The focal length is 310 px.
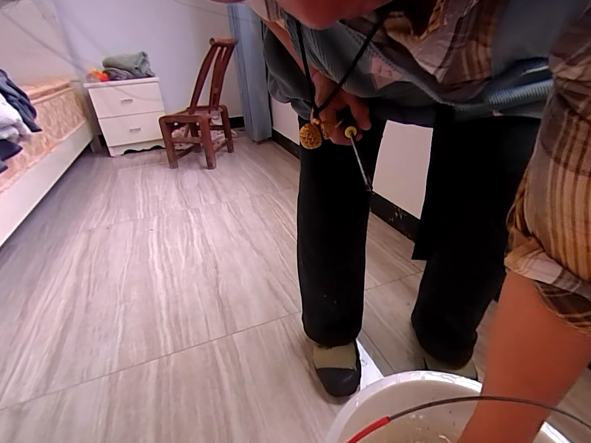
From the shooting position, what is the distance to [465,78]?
0.261 metres

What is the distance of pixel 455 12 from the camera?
16.0 cm

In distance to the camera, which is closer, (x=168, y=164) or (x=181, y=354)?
(x=181, y=354)

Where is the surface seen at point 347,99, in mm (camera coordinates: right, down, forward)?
(70, -165, 423)

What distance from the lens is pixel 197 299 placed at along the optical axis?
0.875m

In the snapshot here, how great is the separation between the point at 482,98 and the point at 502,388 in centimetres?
27.6

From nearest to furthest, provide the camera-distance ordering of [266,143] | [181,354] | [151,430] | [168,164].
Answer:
[151,430]
[181,354]
[168,164]
[266,143]

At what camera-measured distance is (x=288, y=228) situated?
1167 millimetres

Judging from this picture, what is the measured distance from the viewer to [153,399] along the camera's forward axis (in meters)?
0.630

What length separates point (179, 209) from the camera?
1334mm

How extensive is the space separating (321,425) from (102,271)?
822 millimetres

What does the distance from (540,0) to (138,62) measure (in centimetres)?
221.3

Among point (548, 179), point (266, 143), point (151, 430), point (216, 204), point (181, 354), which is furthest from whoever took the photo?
point (266, 143)

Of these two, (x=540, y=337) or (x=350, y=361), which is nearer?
(x=540, y=337)

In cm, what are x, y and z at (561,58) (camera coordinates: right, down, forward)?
(15.6, -9.6, 18.4)

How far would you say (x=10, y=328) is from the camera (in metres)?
0.815

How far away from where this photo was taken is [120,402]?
0.633 meters

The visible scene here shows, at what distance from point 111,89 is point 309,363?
1965mm

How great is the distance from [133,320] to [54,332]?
7.55 inches

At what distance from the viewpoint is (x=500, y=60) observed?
0.232 m

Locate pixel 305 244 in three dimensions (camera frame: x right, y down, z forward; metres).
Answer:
(0.019, 0.044, 0.599)

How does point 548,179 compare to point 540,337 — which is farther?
point 540,337

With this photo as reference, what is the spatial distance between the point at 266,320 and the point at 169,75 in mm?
1875
